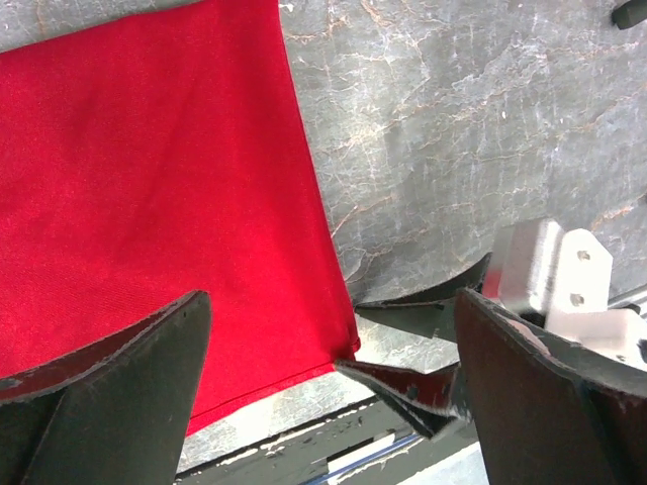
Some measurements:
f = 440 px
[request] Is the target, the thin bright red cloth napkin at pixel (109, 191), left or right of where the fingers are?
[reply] left
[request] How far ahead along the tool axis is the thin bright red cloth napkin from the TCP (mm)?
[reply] 76
